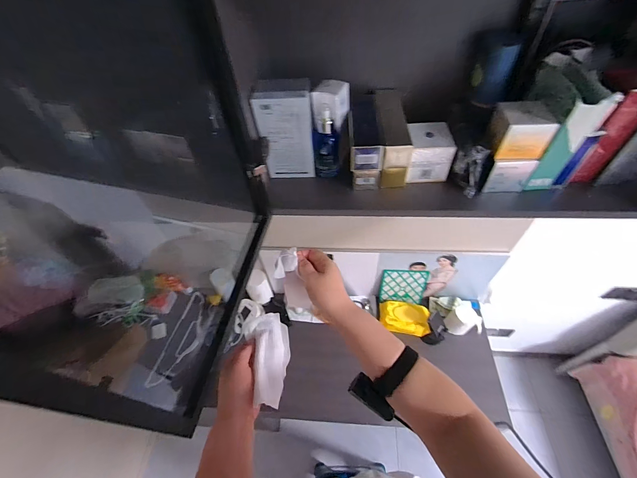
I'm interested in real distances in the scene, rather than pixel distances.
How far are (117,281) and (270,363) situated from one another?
1105 mm

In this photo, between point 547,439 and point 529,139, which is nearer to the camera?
point 529,139

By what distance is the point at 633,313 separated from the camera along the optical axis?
1376 mm

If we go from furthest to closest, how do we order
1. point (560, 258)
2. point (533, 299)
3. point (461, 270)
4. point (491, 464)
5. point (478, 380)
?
point (533, 299) → point (560, 258) → point (461, 270) → point (478, 380) → point (491, 464)

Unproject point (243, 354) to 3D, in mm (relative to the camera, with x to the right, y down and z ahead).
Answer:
(-119, 184, 477)

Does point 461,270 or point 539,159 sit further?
point 461,270

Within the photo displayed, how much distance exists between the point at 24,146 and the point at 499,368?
97.49 inches

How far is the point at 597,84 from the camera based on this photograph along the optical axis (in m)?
0.43

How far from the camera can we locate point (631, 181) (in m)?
0.53

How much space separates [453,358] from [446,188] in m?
0.84

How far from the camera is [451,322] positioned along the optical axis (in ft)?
3.86

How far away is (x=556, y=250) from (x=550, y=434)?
1.07 meters

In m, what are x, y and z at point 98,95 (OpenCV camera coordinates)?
(-0.477, -0.311, 0.651)

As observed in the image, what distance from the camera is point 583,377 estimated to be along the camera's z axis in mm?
1639

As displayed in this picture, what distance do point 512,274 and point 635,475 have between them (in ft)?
3.23

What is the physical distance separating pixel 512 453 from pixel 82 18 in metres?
0.98

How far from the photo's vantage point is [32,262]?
1.20 meters

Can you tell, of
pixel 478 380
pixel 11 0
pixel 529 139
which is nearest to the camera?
pixel 529 139

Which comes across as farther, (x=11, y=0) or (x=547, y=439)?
(x=547, y=439)

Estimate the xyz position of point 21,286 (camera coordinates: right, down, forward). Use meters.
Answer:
(-1.245, 0.200, 1.259)

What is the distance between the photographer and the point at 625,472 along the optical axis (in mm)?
1388

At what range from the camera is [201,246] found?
1400 mm

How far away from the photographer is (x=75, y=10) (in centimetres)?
57.9
